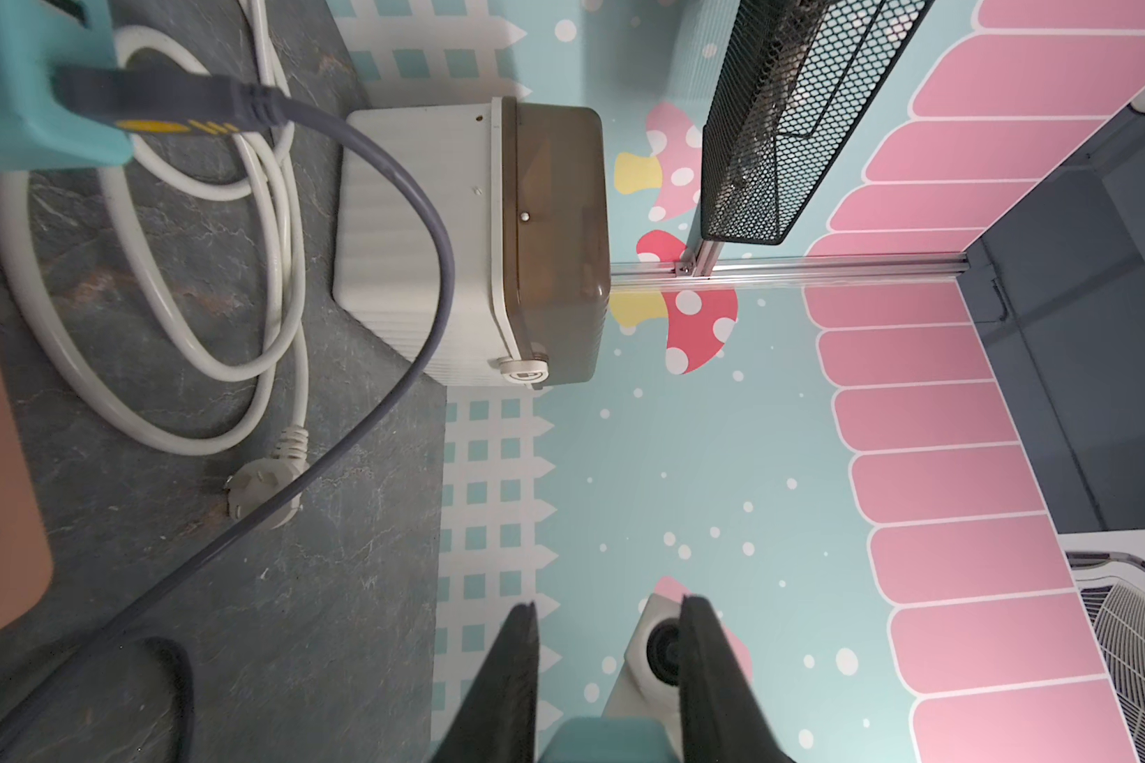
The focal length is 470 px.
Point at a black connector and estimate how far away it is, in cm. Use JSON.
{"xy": [134, 100], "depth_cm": 9.8}
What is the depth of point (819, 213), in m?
0.743
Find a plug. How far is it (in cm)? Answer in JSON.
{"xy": [268, 472], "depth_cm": 24.2}
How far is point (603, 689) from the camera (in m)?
0.612
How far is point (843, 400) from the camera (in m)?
0.773
